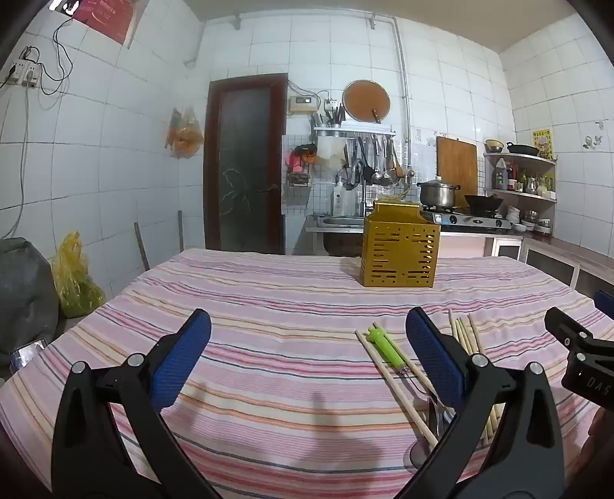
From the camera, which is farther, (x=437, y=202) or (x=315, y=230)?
(x=437, y=202)

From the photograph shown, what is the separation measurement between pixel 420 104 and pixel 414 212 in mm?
1625

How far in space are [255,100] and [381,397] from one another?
194.3cm

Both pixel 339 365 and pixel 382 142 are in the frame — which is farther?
pixel 382 142

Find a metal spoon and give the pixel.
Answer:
(422, 449)

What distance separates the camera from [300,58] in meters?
1.467

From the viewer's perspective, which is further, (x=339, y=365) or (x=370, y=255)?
(x=370, y=255)

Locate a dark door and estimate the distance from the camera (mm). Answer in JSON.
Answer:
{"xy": [246, 161], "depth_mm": 1690}

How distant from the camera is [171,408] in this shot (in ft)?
0.489

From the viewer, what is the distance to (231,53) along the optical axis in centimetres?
145.2

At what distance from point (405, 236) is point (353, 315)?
0.190 m

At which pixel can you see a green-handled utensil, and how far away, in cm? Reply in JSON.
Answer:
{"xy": [386, 347], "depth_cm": 24.8}

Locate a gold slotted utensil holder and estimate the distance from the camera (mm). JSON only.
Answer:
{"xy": [399, 250], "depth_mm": 436}

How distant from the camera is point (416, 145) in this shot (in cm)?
159.1

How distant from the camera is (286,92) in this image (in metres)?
1.539

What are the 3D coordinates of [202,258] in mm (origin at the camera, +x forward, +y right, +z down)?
(571, -270, 34)

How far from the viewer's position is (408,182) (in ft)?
5.329

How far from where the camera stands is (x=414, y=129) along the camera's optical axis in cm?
157.2

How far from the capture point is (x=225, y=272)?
1.619 feet

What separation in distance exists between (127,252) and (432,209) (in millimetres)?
1919

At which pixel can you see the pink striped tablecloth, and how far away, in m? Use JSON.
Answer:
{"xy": [269, 384], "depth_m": 0.202}

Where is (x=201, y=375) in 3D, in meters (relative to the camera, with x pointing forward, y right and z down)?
(0.201, -0.109, 0.135)
